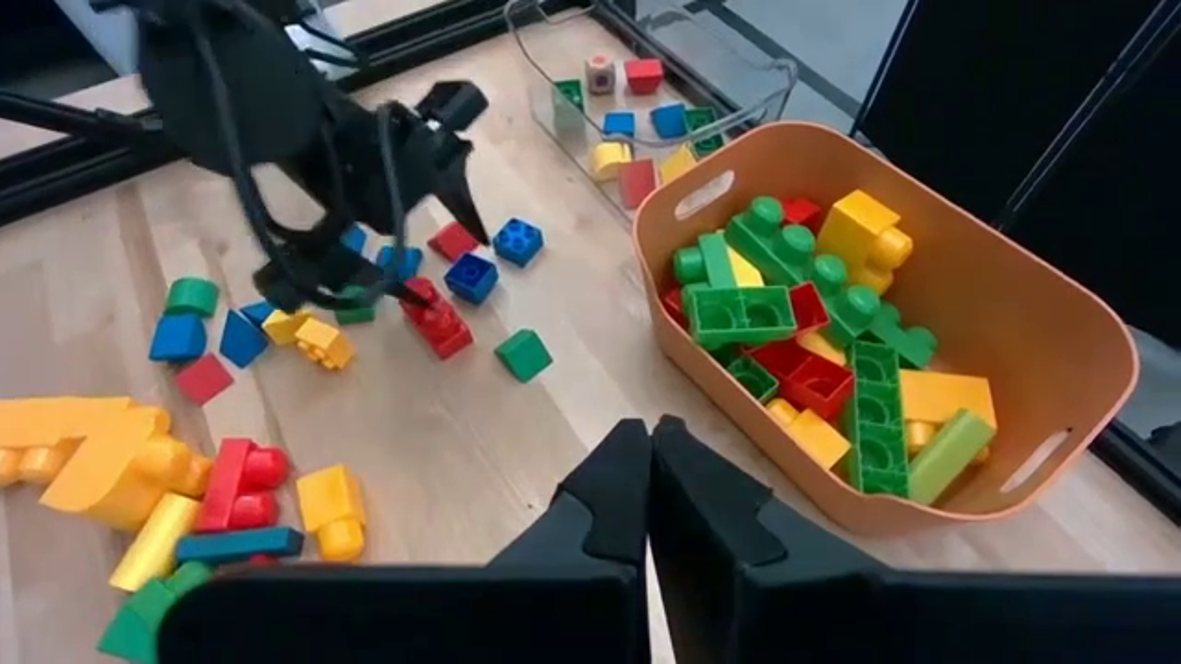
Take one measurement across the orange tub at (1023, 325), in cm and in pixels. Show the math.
Physical size ≈ 28.4 cm
Edge pixels: (713, 156), (1044, 488)
Size in the image = √((1044 - 713)² + (488 - 156)²) = 469 px
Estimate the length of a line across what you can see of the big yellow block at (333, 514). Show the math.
Physical size ≈ 3.7 cm
Edge pixels: (303, 521), (362, 509)
Size in the image = √((362 - 303)² + (521 - 509)²) = 60 px
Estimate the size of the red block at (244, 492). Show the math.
Physical size ≈ 5.5 cm
Edge pixels: (233, 528), (258, 447)
Size in the image = √((258 - 233)² + (528 - 447)²) = 85 px
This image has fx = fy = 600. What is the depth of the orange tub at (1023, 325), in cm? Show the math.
Distance = focal length · physical size / size in the image = 600 · 28.4 / 469 = 36.3 cm
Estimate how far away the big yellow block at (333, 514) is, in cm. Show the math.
Distance = focal length · physical size / size in the image = 600 · 3.7 / 60 = 37.0 cm
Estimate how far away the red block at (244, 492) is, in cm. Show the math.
Distance = focal length · physical size / size in the image = 600 · 5.5 / 85 = 38.8 cm
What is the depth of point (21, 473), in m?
0.419
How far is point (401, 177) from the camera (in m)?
0.329
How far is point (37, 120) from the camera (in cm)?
53.6
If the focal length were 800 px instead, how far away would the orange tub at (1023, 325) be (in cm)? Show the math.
Distance = focal length · physical size / size in the image = 800 · 28.4 / 469 = 48.4 cm
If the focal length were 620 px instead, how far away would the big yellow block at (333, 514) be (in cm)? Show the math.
Distance = focal length · physical size / size in the image = 620 · 3.7 / 60 = 38.2 cm
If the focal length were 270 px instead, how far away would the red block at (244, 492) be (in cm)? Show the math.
Distance = focal length · physical size / size in the image = 270 · 5.5 / 85 = 17.5 cm
